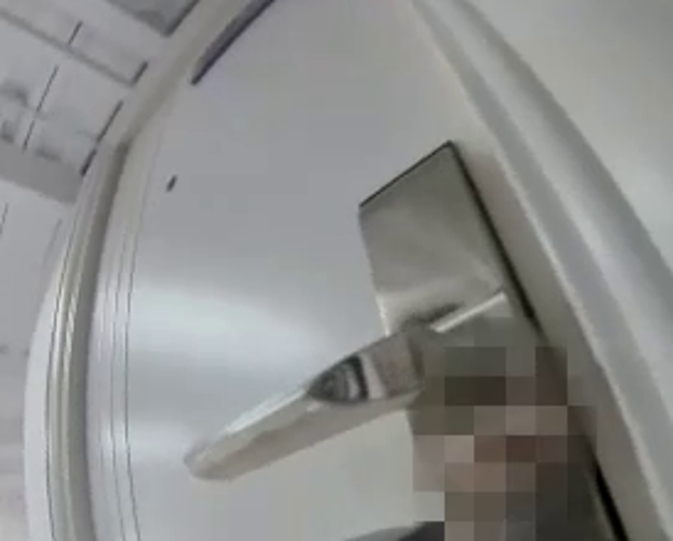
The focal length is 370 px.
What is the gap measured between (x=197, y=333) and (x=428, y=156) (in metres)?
0.261

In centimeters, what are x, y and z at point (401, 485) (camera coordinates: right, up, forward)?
(2.5, -10.3, 16.0)

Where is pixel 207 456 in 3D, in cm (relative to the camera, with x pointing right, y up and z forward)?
(-6.1, -7.6, 15.8)

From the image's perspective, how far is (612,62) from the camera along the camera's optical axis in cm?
10.6

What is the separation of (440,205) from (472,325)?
0.075m

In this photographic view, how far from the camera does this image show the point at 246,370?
28.3 centimetres

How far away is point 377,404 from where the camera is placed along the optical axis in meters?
0.122

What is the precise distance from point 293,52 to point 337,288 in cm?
33.6

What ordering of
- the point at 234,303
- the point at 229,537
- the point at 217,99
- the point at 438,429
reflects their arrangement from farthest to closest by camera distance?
1. the point at 217,99
2. the point at 234,303
3. the point at 229,537
4. the point at 438,429

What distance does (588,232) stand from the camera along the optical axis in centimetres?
10.4

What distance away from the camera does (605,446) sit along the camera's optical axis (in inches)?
3.79

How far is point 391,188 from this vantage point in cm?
22.3

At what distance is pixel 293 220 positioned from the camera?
0.971 feet

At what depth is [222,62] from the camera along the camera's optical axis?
66.1 centimetres

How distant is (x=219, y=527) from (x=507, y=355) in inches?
10.64

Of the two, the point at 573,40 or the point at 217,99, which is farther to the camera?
the point at 217,99

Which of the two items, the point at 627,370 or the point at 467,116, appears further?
the point at 467,116

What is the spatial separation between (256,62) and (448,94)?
15.20 inches

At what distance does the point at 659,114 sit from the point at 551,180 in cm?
4.5

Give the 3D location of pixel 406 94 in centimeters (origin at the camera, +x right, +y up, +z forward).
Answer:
(4.1, 12.2, 25.3)

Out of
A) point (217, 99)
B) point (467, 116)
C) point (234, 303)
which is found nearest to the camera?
point (467, 116)

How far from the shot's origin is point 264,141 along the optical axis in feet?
1.274

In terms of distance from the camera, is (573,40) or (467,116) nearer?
(573,40)
